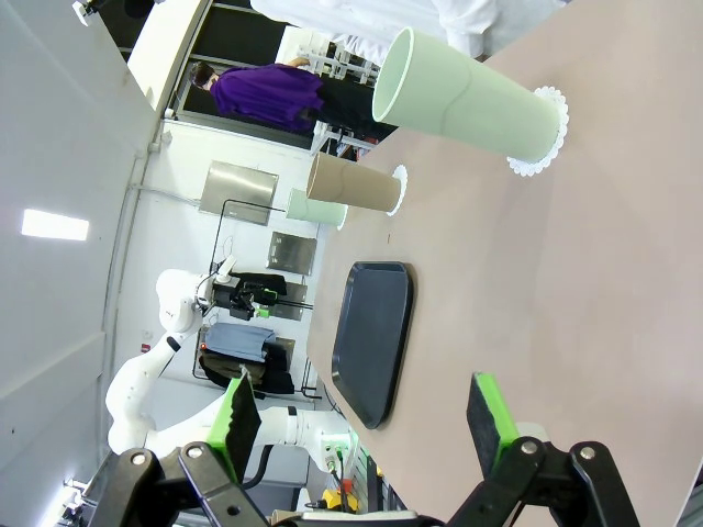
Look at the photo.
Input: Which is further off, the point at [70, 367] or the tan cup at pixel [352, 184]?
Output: Probably the point at [70, 367].
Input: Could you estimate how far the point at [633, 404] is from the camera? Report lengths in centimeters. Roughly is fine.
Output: Roughly 20 centimeters.
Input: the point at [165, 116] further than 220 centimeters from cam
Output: Yes
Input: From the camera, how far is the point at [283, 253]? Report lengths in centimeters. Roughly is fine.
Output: Close to 442 centimeters.
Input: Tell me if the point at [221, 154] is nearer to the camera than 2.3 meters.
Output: No
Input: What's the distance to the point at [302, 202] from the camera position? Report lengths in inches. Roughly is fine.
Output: Around 45 inches.
